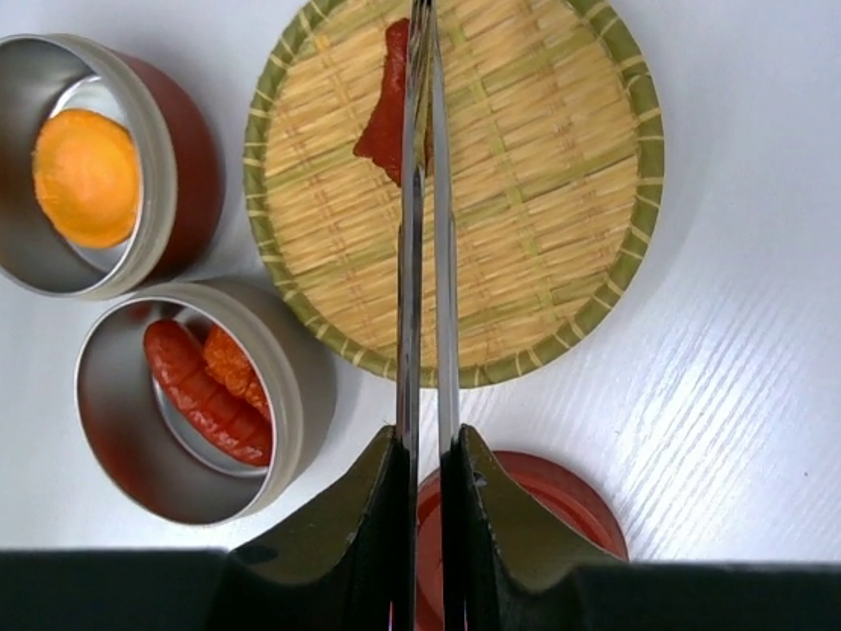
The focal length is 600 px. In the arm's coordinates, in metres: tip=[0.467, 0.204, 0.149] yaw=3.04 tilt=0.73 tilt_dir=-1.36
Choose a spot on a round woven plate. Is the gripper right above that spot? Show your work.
Round woven plate: pixel (552, 102)
Going straight down, the gripper lands at: (500, 353)
Offset right in the image ≈ 0.019 m
Offset up in the image ≈ 0.101 m
Image right, in the arm's axes = (cos(yaw), sin(yaw)) = (cos(3.04), sin(3.04)) = (-0.995, 0.101)
Image up, in the arm's axes = (-sin(yaw), cos(yaw)) = (-0.101, -0.995)
Move = offset right × image right + offset up × image up = 0.019 × (-0.995, 0.101) + 0.101 × (-0.101, -0.995) = (-0.029, -0.099) m
Target = tip + move = (0.467, 0.204) + (-0.029, -0.099) = (0.438, 0.105) m
Distance to move = √((-0.029)² + (-0.099)²) = 0.103 m
Lined up (within 0.02 m)? 0.103 ≥ 0.02, so no
